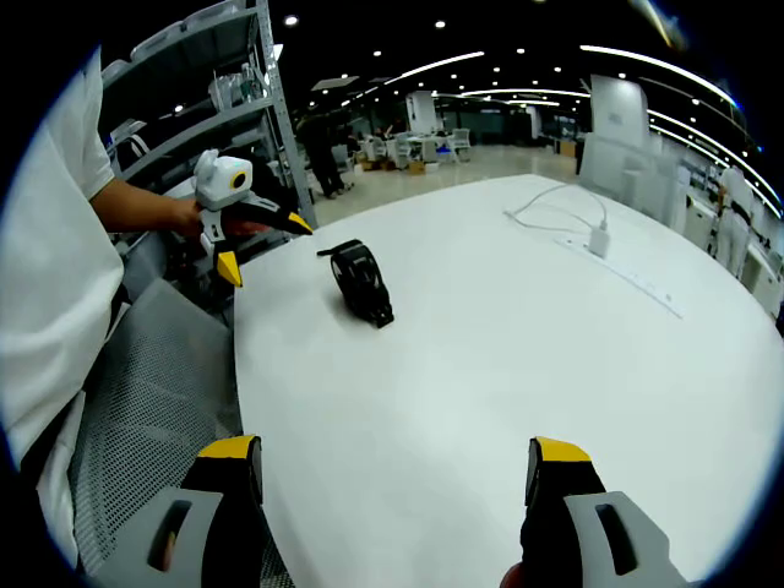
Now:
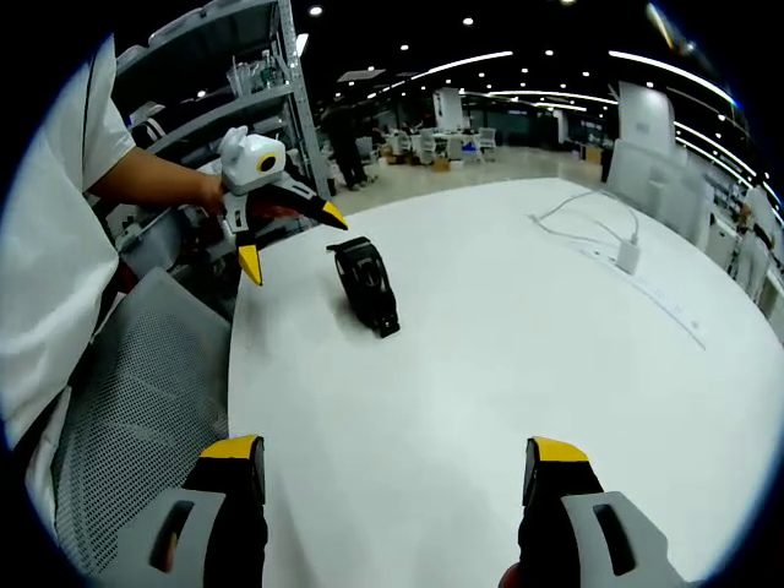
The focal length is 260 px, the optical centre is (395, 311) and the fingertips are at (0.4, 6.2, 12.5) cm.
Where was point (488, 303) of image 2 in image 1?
[471, 292]
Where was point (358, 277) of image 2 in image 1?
[354, 274]
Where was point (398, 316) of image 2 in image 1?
[391, 308]
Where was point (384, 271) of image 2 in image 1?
[376, 268]
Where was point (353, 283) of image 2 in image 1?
[350, 280]
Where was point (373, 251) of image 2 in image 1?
[366, 251]
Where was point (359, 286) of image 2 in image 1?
[356, 282]
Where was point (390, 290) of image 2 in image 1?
[383, 286]
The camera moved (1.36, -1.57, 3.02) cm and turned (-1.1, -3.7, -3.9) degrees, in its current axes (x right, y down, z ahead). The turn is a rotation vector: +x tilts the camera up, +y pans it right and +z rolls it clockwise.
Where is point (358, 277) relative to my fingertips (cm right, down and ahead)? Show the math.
Match in image 1: (354, 274)
Lens distortion: small
With the camera's turn undone = (354, 274) rotated by (1.1, 3.7, 3.9) degrees = (374, 267)
Parallax in x = 374 - 358 = 16 px
Pixels from centre = 374 - 395 = -21 px
Depth = (focal length · move right - pixels from centre · move ahead) / parallax = (260 · 1.36 - (-21) · 3.02) / 16 = (353.6 - (-63.42)) / 16 = 417.02 / 16 = 26.1 cm
Right of the camera = (x - centre x) · depth / focal length = (358 - 395) · 26.1 / 260 = -3.7 cm
Down from the camera = (y - centre y) · depth / focal length = (277 - 311) · 26.1 / 260 = -3.4 cm
From the fingertips = (right, down, depth) - fingertips = (-3.7, -3.4, 26.1) - (0.4, 6.2, 12.5) = (-4.1, -9.6, 13.6) cm
Between the fingers? no
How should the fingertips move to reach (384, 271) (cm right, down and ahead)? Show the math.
Match in image 1: (376, 268)
Lens distortion: small
With the camera's turn undone = (376, 268) rotated by (1.1, 3.7, 3.9) degrees = (396, 262)
Parallax in x = 396 - 384 = 12 px
Pixels from centre = 396 - 395 = 1 px
Depth = (focal length · move right - pixels from centre · move ahead) / parallax = (260 · 1.36 - 1 · 3.02) / 12 = (353.6 - 3.02) / 12 = 350.58 / 12 = 29.2 cm
Right of the camera ≈ -1.4 cm
Down from the camera ≈ -4.5 cm
From the fingertips = (right, down, depth) - fingertips = (-1.4, -4.5, 29.2) - (0.4, 6.2, 12.5) = (-1.8, -10.7, 16.7) cm
Between the fingers? no
